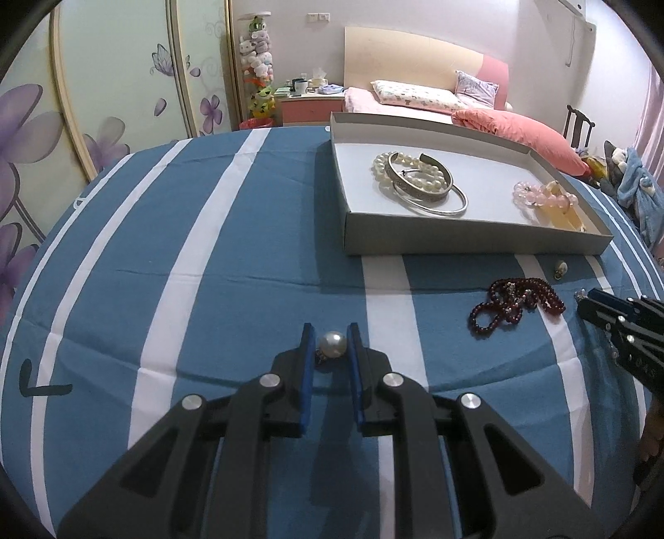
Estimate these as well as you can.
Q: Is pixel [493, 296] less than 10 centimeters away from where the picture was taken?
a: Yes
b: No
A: b
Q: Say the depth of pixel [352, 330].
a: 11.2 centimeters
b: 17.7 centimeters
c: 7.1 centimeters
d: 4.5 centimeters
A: a
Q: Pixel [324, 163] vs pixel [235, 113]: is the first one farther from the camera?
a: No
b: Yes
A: a
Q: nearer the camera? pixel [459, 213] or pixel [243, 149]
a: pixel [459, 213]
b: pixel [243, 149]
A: a
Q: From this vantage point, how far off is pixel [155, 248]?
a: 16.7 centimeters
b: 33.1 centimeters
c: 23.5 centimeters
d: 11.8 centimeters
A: a
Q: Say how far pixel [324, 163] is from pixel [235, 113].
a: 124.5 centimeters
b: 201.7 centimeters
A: b
